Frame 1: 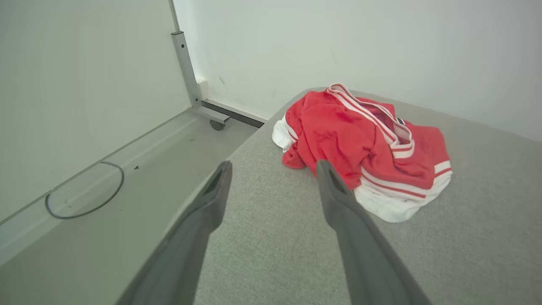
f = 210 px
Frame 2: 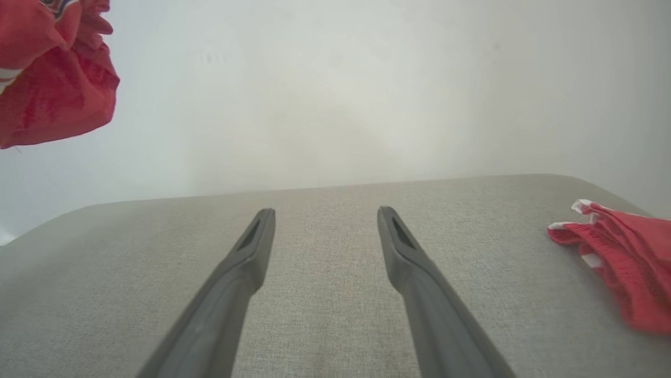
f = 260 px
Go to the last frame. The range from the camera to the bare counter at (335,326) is 21 cm.
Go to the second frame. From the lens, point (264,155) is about 62 cm away.
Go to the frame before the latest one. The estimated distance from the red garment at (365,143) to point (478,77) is 47 cm.
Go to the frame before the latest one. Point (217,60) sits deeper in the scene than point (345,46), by 26 cm.
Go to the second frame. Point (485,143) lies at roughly 56 cm from the camera.
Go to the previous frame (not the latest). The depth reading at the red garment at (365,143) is 25 cm.
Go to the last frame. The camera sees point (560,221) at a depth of 30 cm.
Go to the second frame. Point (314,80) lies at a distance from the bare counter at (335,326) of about 49 cm.
